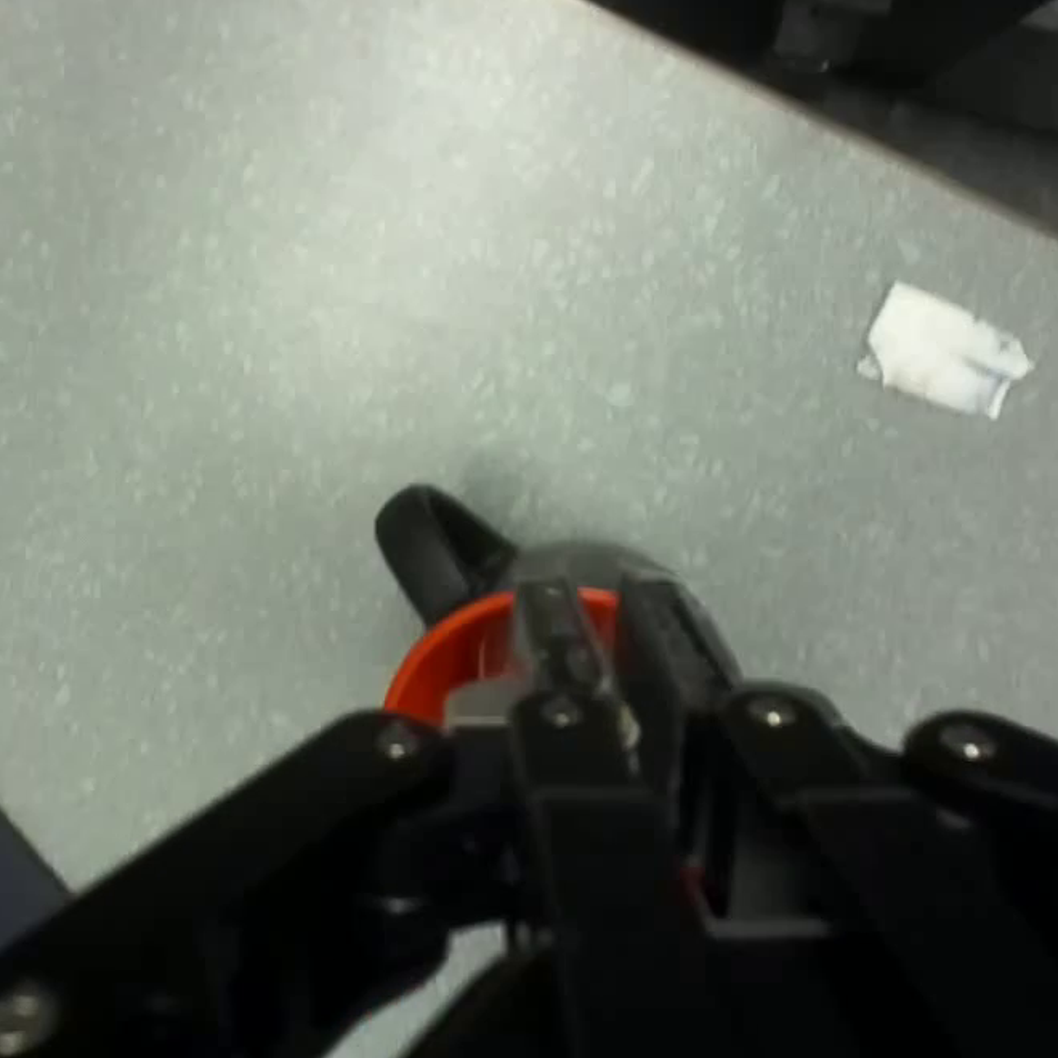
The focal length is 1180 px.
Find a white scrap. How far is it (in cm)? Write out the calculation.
Pixel: (944, 358)
Edges: (874, 324), (1009, 386)
Apparent span = sqrt((1009 - 874)**2 + (386 - 324)**2) = 149 px
Actual span ~ 3.8 cm
Depth = focal length * actual span / apparent span = 1180 * 3.8 / 149 = 30.1 cm
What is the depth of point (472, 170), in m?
0.335
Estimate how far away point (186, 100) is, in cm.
35.1
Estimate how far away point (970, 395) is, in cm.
31.2
